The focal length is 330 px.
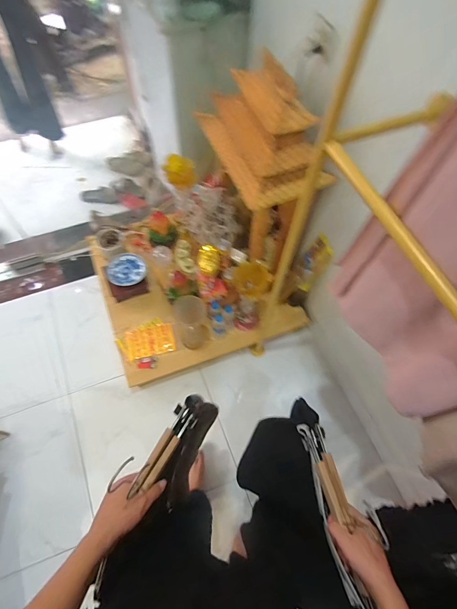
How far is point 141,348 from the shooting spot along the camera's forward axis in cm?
149.3

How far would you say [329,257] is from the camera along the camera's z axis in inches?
51.50

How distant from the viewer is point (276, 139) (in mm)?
1071

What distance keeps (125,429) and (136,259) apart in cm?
77.1

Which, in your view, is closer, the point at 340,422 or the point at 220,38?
the point at 220,38

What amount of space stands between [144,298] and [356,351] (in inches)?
39.13

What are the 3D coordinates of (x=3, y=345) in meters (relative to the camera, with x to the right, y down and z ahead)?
(-1.133, 0.211, 1.606)

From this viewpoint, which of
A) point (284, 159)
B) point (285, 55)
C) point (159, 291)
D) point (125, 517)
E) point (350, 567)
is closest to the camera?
point (125, 517)

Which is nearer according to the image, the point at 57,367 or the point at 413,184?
the point at 413,184

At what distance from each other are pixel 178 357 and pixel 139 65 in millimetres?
1434

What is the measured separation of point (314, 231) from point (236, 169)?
389 mm

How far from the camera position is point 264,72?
104.3 centimetres

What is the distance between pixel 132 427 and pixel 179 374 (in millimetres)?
305

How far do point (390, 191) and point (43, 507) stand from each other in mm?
1563

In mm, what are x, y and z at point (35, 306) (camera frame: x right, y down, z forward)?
(-983, 16, 1642)

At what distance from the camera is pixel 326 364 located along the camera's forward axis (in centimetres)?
160.8

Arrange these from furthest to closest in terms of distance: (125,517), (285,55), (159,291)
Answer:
(159,291)
(285,55)
(125,517)

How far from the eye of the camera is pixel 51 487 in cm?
127.5

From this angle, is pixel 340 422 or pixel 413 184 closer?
pixel 413 184

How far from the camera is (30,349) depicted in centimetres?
155.9

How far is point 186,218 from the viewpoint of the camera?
1.37 m

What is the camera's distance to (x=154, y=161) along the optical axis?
2037 mm

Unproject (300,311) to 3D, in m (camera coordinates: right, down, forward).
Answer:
(0.326, 0.037, 1.554)
